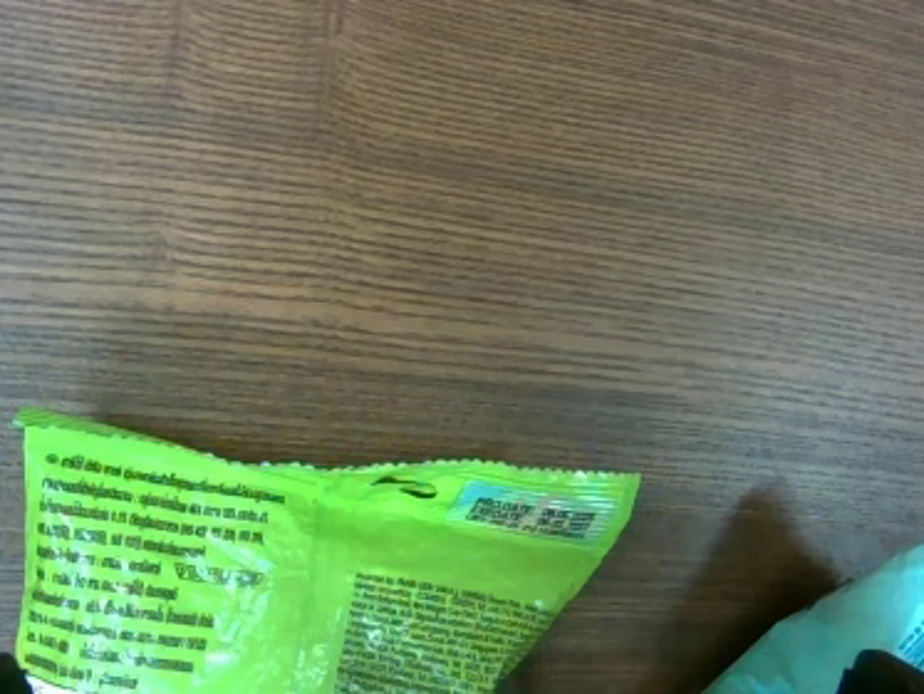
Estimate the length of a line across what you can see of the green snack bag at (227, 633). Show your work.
Actual size ≈ 11.8 cm
Endpoints: (21, 631), (536, 637)
Size in pixels = √((536 − 21)² + (637 − 631)²) = 515 px
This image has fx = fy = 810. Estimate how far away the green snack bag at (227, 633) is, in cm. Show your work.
Depth = focal length × actual size / size in pixels = 810 × 11.8 / 515 = 18.6 cm
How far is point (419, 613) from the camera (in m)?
0.185
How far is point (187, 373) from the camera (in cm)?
20.1
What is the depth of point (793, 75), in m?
0.239
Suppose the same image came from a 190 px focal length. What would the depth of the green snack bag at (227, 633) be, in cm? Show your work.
Depth = focal length × actual size / size in pixels = 190 × 11.8 / 515 = 4.4 cm
